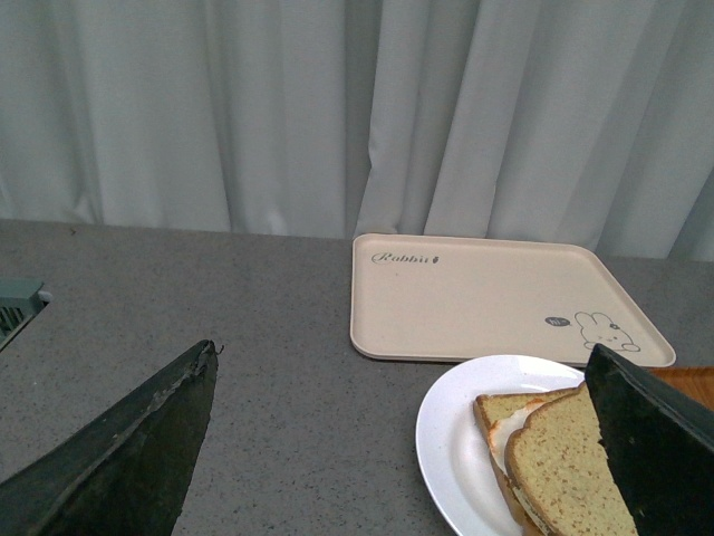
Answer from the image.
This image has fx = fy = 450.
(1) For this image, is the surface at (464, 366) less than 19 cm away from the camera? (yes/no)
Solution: no
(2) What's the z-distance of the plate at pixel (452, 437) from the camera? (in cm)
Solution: 38.9 cm
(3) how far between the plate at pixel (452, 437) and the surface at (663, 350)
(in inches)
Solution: 12.5 in
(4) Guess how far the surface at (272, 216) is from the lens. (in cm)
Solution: 69.7 cm
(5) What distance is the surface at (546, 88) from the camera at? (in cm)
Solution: 58.4 cm
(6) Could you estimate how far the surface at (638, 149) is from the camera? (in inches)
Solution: 25.5 in
